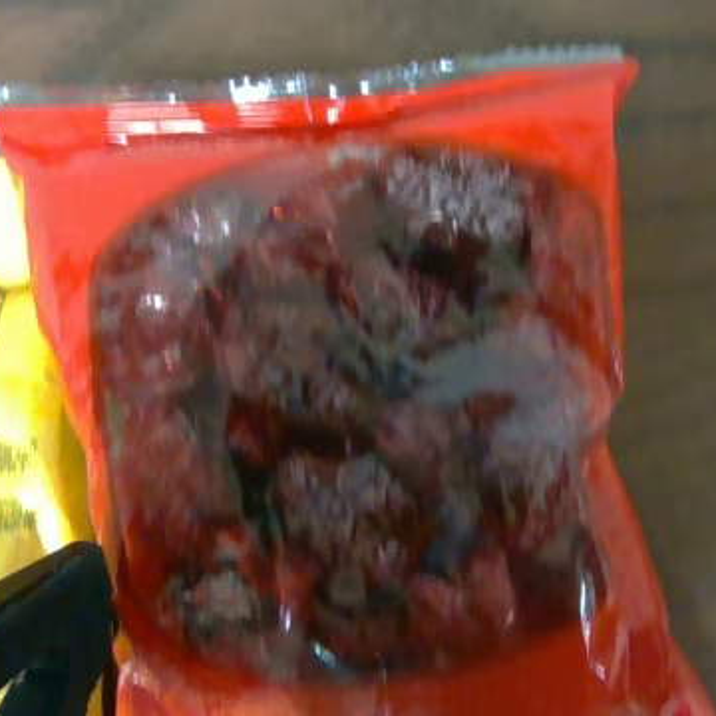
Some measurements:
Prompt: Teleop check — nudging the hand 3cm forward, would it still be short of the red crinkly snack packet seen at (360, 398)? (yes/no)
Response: No

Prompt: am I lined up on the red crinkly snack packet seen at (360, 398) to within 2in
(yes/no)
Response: Yes

